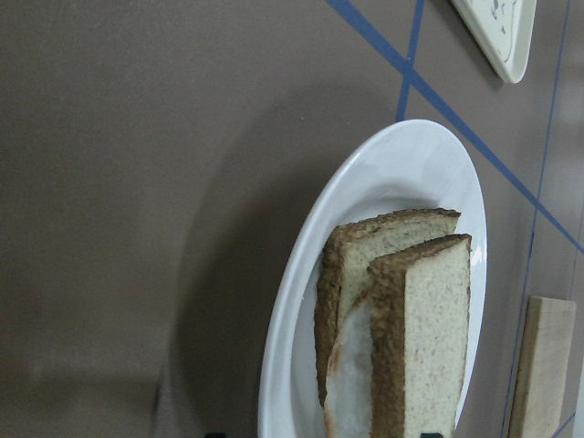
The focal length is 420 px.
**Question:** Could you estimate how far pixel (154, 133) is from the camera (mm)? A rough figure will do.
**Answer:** Pixel (154, 133) has a depth from the camera of 143 millimetres.

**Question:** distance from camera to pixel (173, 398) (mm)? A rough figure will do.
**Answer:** As far as I can tell, pixel (173, 398) is 157 millimetres from the camera.

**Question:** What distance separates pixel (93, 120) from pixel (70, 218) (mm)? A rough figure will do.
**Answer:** The direct distance between pixel (93, 120) and pixel (70, 218) works out to 30 millimetres.

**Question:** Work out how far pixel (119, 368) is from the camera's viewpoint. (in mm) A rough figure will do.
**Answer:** From the lens, pixel (119, 368) is about 141 millimetres away.

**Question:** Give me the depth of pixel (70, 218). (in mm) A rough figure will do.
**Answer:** Measured from the camera, pixel (70, 218) is 126 millimetres away.

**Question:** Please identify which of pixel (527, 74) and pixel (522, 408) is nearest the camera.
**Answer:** Of pixel (527, 74) and pixel (522, 408), the camera is closer to pixel (527, 74).

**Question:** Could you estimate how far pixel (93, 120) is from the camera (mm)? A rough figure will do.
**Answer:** The depth of pixel (93, 120) is 128 millimetres.

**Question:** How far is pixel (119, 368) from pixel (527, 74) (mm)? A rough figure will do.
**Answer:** The segment joining pixel (119, 368) and pixel (527, 74) has a length of 484 millimetres.

